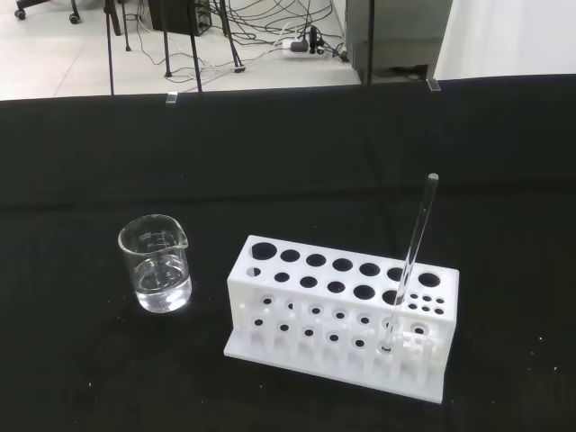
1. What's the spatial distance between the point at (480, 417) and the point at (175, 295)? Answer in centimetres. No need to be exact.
approx. 35 centimetres
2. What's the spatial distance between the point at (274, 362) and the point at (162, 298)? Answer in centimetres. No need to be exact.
approx. 15 centimetres
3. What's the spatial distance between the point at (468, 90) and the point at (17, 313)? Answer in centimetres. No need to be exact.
approx. 84 centimetres
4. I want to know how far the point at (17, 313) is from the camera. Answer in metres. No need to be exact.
approx. 0.65 metres
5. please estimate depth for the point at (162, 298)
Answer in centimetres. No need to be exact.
approx. 63 centimetres
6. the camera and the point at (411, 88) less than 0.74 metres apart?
no
